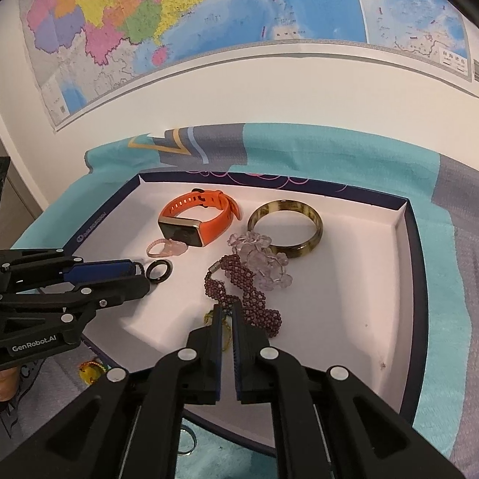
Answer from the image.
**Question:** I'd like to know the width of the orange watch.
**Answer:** From the image, the width of the orange watch is estimated at 6.5 centimeters.

